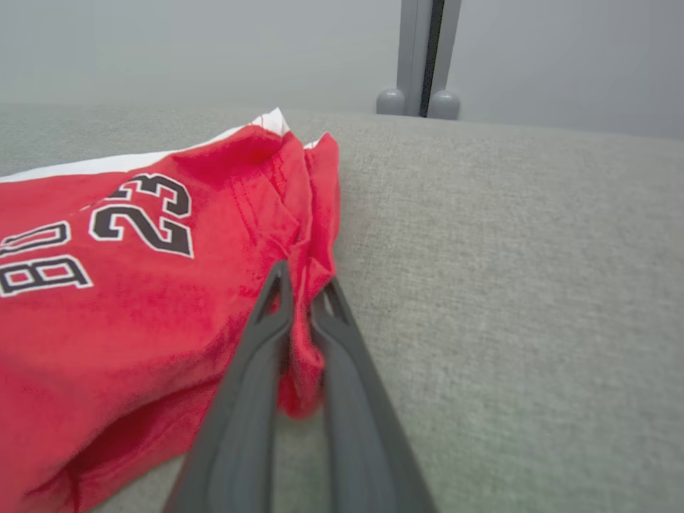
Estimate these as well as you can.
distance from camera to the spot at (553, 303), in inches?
5.0
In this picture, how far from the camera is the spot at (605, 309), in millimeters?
126
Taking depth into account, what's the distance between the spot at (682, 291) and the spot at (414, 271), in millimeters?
94
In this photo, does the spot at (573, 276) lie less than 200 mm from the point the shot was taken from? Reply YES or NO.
YES
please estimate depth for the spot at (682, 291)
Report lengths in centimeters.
13.2
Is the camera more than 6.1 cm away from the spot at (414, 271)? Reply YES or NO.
YES
